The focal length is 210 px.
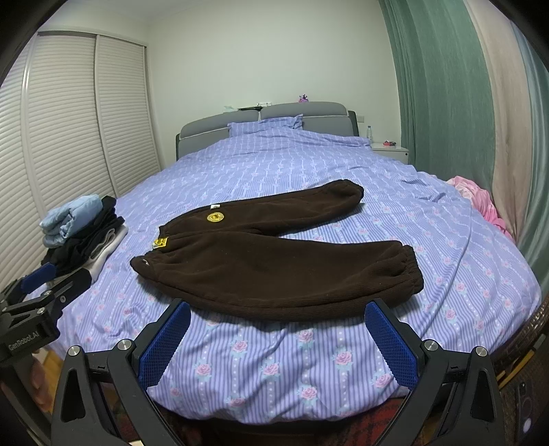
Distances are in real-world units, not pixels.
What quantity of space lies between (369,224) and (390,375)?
0.336 meters

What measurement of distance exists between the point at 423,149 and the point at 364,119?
0.771 m

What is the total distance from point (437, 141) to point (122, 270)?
204.4 centimetres

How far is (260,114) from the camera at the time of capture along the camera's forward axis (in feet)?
6.118

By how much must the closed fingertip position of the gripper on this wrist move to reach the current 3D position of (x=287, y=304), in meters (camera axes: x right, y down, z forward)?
(0.011, 0.058, 0.153)

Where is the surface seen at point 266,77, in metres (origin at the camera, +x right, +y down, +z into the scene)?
(-0.127, -1.708, 1.805)

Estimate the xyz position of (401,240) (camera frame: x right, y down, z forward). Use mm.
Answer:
(258, 9, 389)

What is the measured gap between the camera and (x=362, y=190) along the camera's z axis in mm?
515

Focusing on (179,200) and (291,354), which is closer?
(291,354)

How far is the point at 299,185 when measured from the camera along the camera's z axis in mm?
704

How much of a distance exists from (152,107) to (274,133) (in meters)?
1.784

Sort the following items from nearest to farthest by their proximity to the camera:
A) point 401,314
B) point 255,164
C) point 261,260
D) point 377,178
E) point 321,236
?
point 401,314 → point 261,260 → point 321,236 → point 377,178 → point 255,164

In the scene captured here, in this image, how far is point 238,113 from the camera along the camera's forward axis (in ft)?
6.129

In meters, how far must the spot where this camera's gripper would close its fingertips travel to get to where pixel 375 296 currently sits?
0.180

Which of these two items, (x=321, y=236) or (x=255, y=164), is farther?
(x=255, y=164)

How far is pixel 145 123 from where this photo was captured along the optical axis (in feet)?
6.309

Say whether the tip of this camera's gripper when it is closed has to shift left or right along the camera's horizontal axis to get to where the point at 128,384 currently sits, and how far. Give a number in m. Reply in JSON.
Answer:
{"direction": "left", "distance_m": 0.049}

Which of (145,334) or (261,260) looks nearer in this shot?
(145,334)

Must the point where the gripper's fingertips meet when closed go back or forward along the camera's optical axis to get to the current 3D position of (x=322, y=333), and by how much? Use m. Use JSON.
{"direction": "forward", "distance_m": 0.136}

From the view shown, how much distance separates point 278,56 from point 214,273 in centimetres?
239.6

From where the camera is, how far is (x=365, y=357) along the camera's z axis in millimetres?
230

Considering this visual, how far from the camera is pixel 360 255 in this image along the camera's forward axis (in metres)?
0.336

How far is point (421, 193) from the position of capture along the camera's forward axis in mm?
580

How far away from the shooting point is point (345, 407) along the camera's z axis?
0.195 metres

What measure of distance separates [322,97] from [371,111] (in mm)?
563

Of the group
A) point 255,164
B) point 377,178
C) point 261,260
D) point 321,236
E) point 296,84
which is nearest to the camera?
point 261,260

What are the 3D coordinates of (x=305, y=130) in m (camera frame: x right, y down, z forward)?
(0.247, -0.969, 1.760)
